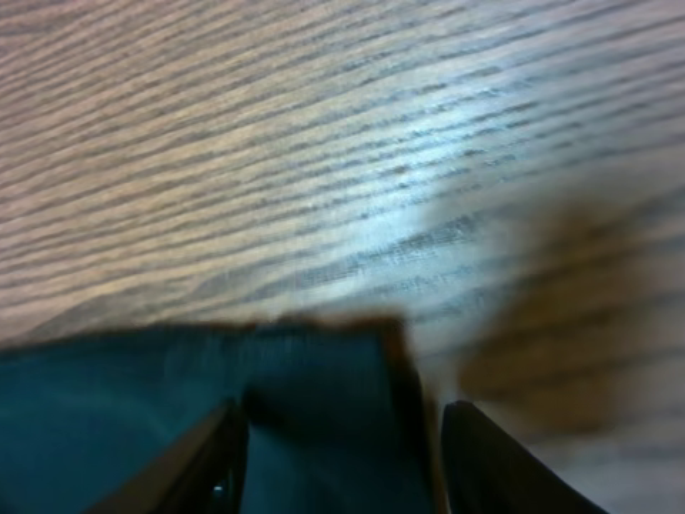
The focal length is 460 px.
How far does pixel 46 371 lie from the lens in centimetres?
14.4

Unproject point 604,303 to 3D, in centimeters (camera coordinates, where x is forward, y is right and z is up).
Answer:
(9.7, 5.5, -1.0)

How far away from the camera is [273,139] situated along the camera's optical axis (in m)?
0.116

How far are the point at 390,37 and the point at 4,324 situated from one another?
0.147 m

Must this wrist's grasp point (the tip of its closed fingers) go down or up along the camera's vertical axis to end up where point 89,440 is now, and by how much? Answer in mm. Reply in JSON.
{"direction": "down", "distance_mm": 22}

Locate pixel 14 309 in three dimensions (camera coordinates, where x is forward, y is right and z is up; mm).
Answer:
(147, -105, -17)

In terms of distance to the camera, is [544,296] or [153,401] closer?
[544,296]

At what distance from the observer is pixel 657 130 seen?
0.092 m

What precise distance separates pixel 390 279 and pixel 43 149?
112mm

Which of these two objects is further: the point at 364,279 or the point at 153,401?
the point at 153,401

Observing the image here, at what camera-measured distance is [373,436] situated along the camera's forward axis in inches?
4.45

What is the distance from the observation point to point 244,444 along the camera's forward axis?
0.337 ft

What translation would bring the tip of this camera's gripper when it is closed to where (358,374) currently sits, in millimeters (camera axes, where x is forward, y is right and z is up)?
(18, 4, 6)

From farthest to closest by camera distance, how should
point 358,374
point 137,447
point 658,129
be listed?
point 137,447 → point 358,374 → point 658,129

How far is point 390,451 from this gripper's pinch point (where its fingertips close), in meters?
0.025

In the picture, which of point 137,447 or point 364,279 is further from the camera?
point 137,447

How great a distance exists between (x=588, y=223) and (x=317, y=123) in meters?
0.065

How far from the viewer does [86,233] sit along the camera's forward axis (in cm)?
13.6

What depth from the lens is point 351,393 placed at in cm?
11.4

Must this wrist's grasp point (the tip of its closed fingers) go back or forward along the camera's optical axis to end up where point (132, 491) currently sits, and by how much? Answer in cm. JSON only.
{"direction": "back", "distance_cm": 3.7}

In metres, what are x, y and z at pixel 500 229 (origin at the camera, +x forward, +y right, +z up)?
(0.102, 0.035, 0.006)

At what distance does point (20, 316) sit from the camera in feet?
0.481

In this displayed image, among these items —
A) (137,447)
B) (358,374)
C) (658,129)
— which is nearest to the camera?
(658,129)

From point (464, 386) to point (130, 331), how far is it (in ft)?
0.309

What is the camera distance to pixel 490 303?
0.342 ft

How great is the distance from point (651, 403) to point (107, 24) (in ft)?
0.540
